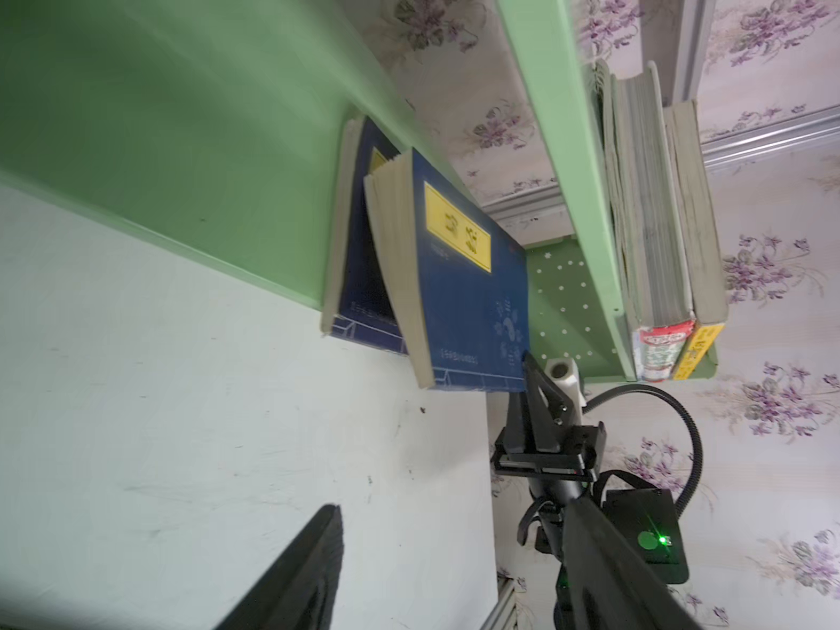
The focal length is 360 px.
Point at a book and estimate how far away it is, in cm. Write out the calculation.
Location: (428, 285)
Endpoints: (419, 385), (442, 175)
Size in the image = sqrt((442 - 419)^2 + (385 - 175)^2) = 211 px
Actual size ≈ 13.3 cm
Depth = focal length * actual size / size in the image = 360 * 13.3 / 211 = 22.7 cm
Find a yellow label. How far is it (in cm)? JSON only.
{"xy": [449, 223], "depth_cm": 24.2}
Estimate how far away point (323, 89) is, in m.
0.220
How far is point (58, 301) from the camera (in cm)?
19.7
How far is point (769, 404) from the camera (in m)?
0.602
